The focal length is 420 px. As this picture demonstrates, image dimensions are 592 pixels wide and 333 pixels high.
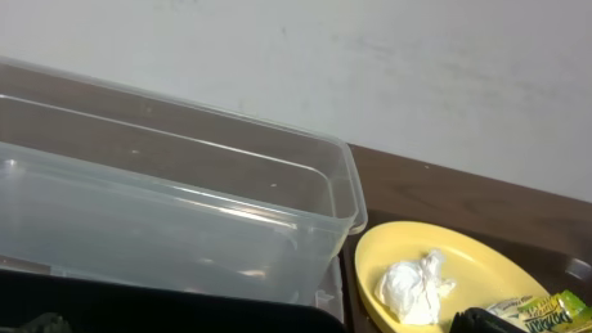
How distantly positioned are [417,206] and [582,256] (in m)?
0.196

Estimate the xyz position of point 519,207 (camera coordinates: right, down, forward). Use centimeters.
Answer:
(29.4, 5.5, 57.7)

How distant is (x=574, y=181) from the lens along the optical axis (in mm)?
642

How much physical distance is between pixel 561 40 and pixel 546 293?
1.104 ft

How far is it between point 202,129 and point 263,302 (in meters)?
0.165

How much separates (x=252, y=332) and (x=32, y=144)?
0.884 ft

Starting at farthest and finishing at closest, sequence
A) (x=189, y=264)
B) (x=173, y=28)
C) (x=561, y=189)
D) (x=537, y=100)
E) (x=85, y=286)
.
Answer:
(x=561, y=189)
(x=537, y=100)
(x=173, y=28)
(x=189, y=264)
(x=85, y=286)

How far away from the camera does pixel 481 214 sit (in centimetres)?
53.4

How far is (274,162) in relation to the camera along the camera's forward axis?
36.9 centimetres

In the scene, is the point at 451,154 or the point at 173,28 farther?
the point at 451,154

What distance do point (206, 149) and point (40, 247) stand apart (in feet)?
0.502

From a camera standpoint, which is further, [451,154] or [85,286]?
[451,154]

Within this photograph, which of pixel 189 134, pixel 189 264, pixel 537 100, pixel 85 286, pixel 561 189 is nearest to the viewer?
pixel 85 286

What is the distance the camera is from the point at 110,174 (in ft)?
0.785

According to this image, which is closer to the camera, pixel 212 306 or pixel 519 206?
pixel 212 306

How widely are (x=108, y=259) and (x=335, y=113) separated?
0.393 metres

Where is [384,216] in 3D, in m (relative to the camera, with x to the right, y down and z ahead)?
(0.093, 0.054, 0.457)

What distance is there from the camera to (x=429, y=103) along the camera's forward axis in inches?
23.21

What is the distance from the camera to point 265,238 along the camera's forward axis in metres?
0.266

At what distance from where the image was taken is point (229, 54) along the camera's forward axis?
561 mm

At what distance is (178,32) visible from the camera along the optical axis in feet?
1.799

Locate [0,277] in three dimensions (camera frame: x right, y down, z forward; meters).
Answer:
(-0.174, 0.065, 0.227)

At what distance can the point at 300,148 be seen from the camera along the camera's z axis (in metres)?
0.362
